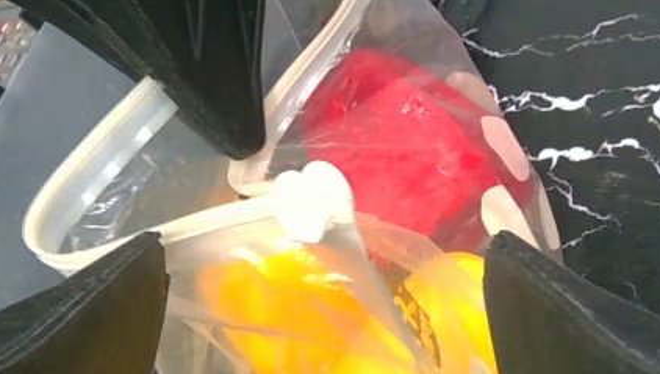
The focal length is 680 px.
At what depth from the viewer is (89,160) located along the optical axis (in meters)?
0.190

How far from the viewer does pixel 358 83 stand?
240 mm

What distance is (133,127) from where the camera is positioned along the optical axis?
196 mm

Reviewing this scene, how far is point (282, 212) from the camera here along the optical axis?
13.5 centimetres

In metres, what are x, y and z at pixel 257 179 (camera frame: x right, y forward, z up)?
(-0.023, 0.217, 0.003)

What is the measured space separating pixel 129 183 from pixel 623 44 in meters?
0.302

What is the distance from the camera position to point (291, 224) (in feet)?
0.442

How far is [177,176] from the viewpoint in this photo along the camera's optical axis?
210 millimetres

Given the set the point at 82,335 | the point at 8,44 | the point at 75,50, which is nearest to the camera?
the point at 82,335

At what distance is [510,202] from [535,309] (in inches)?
5.51

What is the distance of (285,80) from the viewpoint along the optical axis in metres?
0.225

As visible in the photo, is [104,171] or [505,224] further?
[505,224]

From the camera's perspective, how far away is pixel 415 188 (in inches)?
9.23

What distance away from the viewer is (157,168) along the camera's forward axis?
0.204m

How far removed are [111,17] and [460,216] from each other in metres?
0.130

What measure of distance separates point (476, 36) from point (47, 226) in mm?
329

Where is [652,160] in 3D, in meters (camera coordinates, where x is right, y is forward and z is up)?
(0.165, 0.343, 0.014)

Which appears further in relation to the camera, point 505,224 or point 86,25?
point 505,224

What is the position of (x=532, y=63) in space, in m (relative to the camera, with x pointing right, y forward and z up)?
(0.123, 0.407, 0.075)

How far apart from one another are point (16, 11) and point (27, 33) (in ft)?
0.102

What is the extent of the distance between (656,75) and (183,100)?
276 millimetres

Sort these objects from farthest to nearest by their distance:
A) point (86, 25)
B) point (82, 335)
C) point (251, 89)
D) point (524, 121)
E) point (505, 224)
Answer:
point (524, 121) → point (505, 224) → point (251, 89) → point (86, 25) → point (82, 335)

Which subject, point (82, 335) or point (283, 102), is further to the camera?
point (283, 102)
